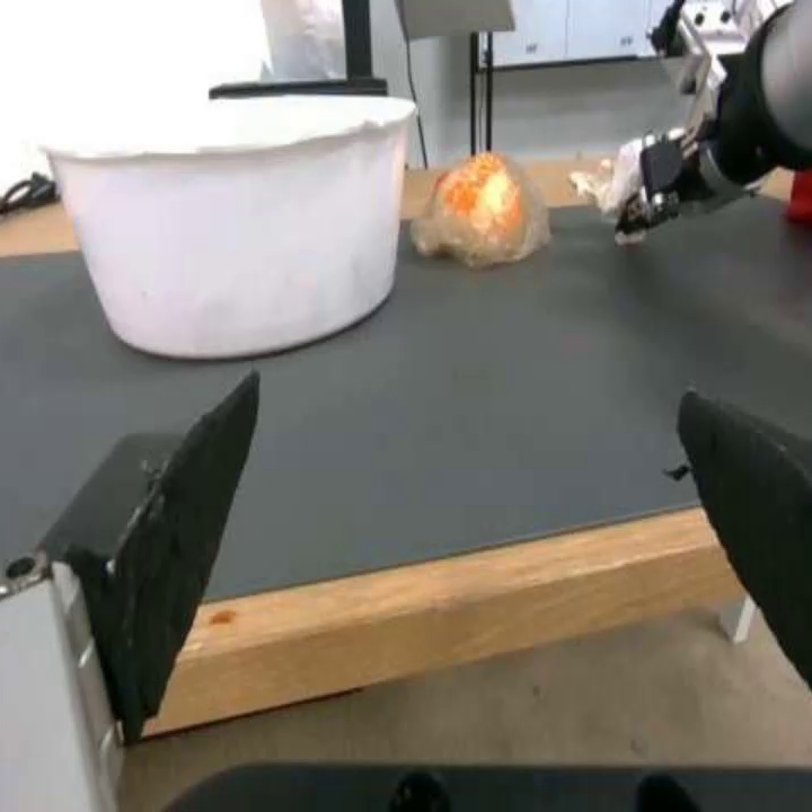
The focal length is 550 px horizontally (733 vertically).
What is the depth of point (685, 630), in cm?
117.9
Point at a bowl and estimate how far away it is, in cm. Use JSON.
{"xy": [232, 219], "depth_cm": 26.9}
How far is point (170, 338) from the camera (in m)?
0.299
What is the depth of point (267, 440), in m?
0.248
